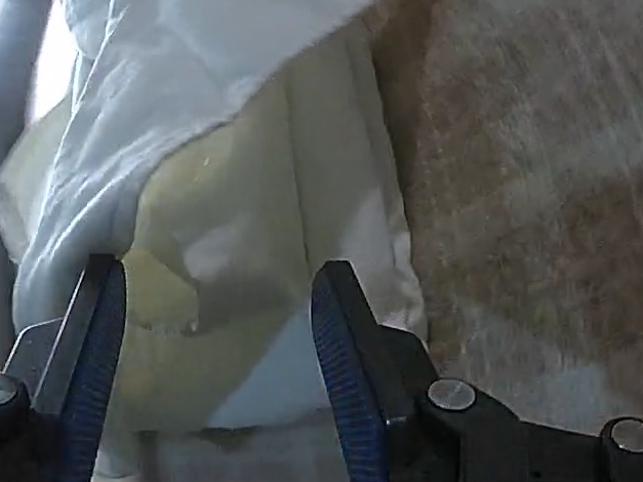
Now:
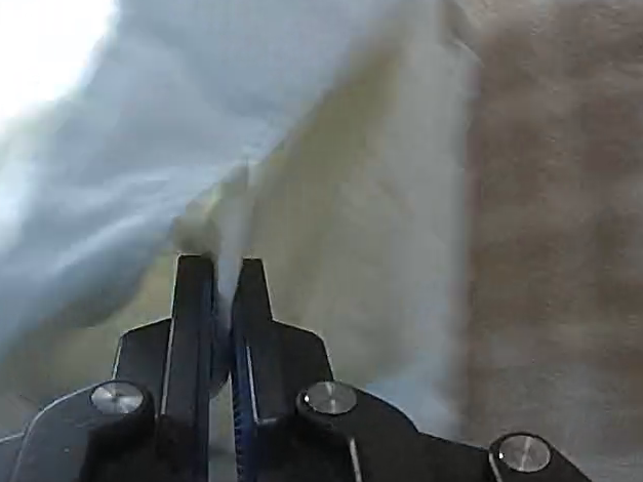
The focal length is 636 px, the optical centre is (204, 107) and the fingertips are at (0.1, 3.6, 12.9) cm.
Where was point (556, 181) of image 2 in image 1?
[452, 4]
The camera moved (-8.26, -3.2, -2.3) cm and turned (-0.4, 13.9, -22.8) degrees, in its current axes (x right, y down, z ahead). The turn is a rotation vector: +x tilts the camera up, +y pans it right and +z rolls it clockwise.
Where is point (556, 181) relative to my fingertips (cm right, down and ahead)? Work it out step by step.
Same point in image 1: (452, 4)
Lens distortion: too large to triangulate
Depth by eye ≈ 18.3 cm
Right of the camera ≈ 11.4 cm
Down from the camera ≈ 2.4 cm
From the fingertips = (right, down, depth) − fingertips = (11.4, 2.4, 18.3) − (0.1, 3.6, 12.9) = (11.3, -1.2, 5.4) cm
Between the fingers? no
